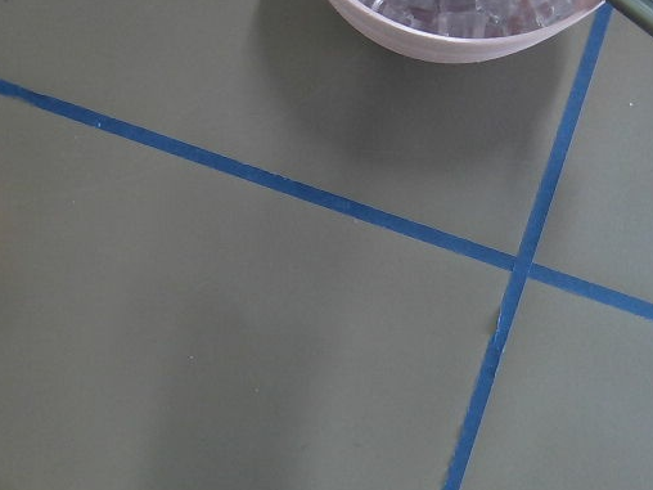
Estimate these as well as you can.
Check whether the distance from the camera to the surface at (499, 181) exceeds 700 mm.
no
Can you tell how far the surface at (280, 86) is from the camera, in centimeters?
About 39.0 cm from the camera.
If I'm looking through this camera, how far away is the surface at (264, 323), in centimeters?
Close to 37.6 cm.
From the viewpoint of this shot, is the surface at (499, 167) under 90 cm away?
yes
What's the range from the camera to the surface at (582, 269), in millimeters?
Its depth is about 378 mm.
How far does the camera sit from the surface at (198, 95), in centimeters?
The depth is 39.0 cm.
